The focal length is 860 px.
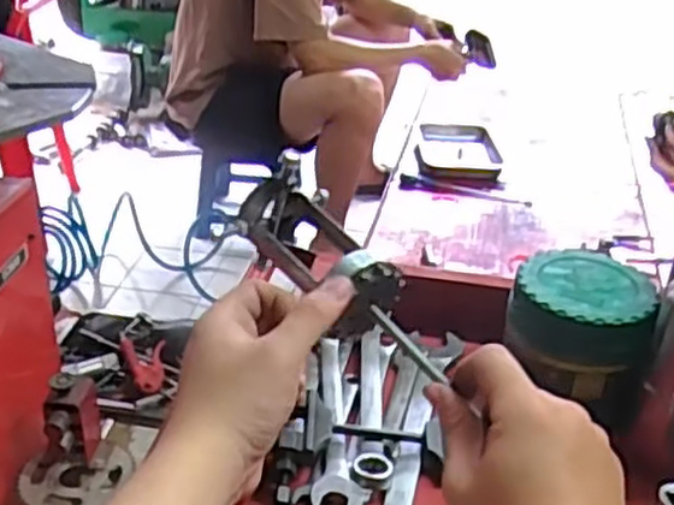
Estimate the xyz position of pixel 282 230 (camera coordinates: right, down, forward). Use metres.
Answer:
(-0.038, -0.015, 0.592)

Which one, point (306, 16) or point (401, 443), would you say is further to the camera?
point (306, 16)

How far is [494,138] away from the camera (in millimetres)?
2613

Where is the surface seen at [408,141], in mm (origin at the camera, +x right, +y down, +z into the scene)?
(216, -336, 2587)

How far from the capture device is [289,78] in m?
2.060

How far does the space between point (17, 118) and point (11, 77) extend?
0.192 m

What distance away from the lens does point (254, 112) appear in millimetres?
2162

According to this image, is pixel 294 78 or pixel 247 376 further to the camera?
pixel 294 78

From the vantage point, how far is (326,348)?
686 mm

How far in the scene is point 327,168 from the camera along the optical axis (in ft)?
6.567

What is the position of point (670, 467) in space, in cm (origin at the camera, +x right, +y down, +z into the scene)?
(22.9, 14.8, 59.4)

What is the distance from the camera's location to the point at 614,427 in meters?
0.604

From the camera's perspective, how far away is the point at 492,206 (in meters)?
2.184

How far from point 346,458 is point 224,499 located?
0.155 metres

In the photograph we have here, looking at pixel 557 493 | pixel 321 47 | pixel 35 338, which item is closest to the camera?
pixel 557 493

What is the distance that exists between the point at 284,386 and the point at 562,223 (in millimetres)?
1762

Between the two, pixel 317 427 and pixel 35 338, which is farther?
pixel 35 338

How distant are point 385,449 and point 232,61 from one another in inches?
64.78

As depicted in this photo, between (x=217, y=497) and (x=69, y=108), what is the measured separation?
0.779 meters

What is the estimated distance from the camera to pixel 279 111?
206.1cm

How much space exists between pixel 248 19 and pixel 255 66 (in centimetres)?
11.6

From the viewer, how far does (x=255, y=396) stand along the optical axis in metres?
0.449

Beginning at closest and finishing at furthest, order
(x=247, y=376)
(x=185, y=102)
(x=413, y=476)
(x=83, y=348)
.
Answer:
(x=247, y=376), (x=413, y=476), (x=83, y=348), (x=185, y=102)
